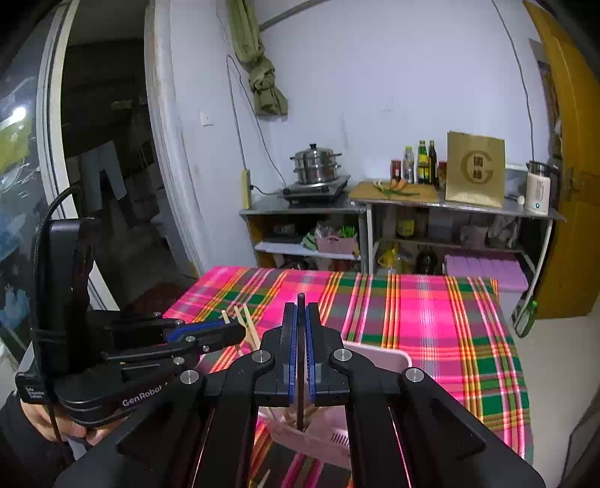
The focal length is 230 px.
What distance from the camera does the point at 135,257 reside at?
2.50 m

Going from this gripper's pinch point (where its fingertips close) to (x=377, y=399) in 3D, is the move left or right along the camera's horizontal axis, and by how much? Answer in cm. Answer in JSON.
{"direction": "right", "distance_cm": 2.2}

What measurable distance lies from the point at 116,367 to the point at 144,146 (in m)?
3.10

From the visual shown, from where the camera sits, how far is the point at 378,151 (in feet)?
4.19

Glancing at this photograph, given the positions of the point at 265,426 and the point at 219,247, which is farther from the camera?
the point at 219,247

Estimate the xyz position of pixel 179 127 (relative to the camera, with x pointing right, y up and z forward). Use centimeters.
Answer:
(-58.3, 61.1, 90.6)

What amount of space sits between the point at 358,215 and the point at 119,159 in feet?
8.88

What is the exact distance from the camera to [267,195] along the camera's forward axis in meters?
1.51

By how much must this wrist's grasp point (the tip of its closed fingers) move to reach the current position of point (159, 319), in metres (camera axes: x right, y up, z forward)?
(-0.114, -0.019, 0.030)

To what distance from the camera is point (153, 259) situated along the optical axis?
2601 mm

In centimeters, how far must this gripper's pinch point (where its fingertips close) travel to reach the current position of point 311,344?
4.2

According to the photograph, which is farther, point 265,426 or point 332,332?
point 265,426

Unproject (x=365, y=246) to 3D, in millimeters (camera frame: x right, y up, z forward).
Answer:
(338, 26, 1141)

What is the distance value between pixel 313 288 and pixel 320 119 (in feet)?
4.10

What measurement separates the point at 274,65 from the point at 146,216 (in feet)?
8.00

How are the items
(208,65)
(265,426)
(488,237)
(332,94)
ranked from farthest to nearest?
1. (332,94)
2. (488,237)
3. (208,65)
4. (265,426)

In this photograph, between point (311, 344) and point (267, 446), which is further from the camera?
point (267, 446)

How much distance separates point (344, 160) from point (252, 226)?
73.1 cm

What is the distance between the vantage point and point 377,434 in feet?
0.14

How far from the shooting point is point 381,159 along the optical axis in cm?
128.9

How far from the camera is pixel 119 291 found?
6.688 feet

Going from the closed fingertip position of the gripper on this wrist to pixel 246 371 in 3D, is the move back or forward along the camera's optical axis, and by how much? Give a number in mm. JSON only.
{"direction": "back", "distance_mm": 60}

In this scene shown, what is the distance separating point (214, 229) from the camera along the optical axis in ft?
3.94

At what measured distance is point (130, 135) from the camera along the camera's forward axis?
1988mm

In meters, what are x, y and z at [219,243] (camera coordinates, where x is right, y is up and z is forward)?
(-0.441, 0.046, 1.252)

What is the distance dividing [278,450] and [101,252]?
3.02m

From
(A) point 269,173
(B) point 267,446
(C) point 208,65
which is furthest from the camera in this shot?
(A) point 269,173
